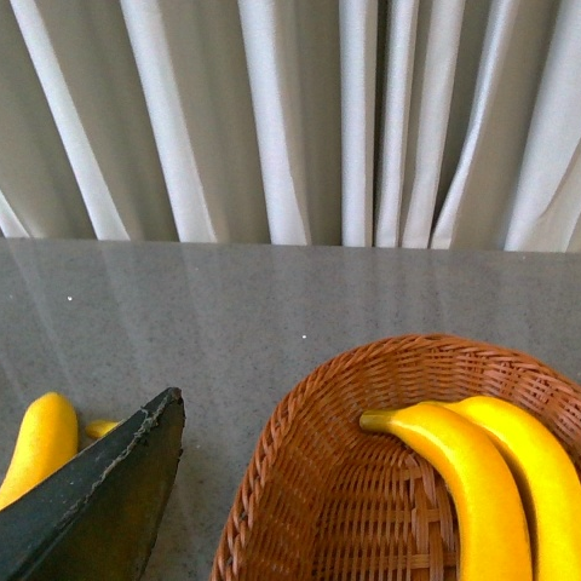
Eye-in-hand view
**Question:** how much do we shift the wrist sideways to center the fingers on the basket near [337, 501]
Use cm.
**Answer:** Left: 1.3 cm.

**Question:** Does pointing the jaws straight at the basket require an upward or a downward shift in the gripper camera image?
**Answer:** Down.

